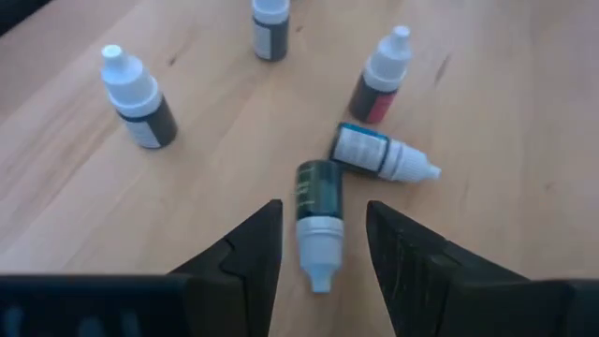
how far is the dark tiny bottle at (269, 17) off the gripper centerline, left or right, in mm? 25 left
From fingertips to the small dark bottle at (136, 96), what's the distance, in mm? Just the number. 82
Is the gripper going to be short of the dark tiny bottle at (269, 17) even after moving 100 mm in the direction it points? nope
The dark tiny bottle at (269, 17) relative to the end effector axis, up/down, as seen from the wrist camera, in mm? 73 up
